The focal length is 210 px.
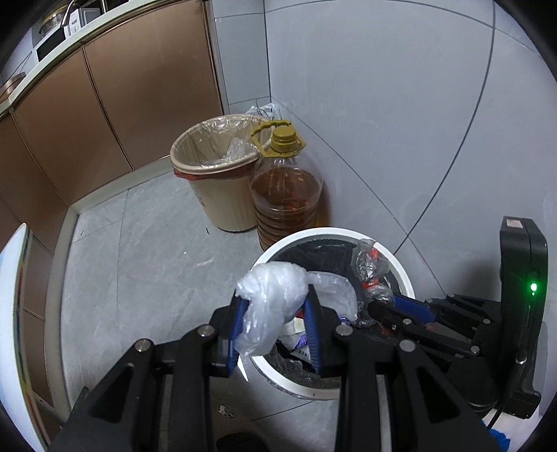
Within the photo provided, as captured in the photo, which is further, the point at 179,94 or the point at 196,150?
the point at 179,94

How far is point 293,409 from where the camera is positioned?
14.34 inches

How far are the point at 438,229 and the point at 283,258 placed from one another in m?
0.222

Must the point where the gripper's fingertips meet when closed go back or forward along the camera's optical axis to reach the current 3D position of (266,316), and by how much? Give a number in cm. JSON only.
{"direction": "back", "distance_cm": 3.2}

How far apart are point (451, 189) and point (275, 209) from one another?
1.007 feet

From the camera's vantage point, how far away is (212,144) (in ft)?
1.879

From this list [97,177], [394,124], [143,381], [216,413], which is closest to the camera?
[143,381]

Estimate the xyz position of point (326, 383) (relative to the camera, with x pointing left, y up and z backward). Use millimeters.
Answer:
(-64, -188, -215)

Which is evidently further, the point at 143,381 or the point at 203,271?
the point at 203,271

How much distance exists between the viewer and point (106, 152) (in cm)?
63.5

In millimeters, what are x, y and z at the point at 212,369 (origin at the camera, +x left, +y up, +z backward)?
(22, -49, -63)

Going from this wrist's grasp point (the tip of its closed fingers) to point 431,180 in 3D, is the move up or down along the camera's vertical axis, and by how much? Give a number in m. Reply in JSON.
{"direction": "up", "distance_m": 0.097}

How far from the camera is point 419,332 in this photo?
11.1 cm

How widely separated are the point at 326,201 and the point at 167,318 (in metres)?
0.523

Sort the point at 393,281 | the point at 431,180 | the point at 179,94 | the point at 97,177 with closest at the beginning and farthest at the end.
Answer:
1. the point at 431,180
2. the point at 393,281
3. the point at 179,94
4. the point at 97,177

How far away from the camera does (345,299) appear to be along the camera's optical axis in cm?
14.2

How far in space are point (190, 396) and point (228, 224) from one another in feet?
1.918

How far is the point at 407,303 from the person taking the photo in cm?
15.5

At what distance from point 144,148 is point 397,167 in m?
0.891

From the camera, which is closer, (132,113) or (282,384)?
(282,384)

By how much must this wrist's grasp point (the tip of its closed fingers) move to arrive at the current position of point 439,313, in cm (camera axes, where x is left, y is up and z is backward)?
(-14.0, -3.3, -0.3)

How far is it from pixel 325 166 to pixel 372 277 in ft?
1.076

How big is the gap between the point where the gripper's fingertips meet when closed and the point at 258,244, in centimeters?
49.9

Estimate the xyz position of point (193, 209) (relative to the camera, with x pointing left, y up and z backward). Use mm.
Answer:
(295, 86, -723)

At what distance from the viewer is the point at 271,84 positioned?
0.550 meters

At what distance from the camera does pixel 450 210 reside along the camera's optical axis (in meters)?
0.179

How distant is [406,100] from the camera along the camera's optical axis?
0.179 metres
